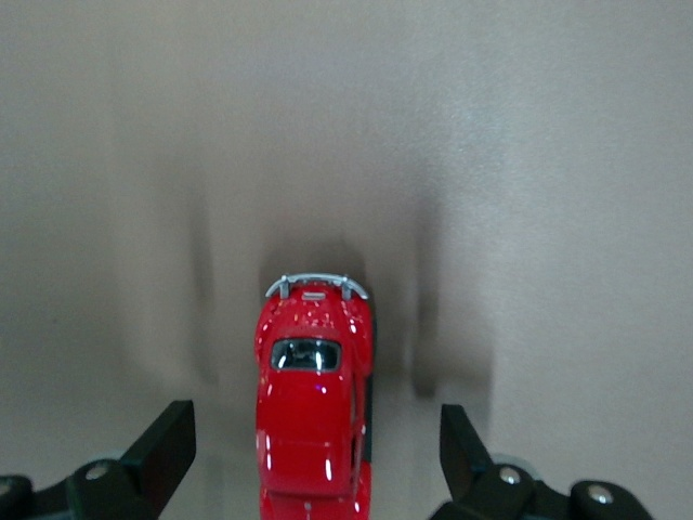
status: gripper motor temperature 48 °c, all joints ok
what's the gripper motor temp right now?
48 °c
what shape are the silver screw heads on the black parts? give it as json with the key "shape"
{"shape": "round"}
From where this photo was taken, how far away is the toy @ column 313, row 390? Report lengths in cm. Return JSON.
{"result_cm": 13.6}
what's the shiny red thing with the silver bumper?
a toy car
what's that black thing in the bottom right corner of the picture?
it's one of the gripper's fingers, with silver screws in it.
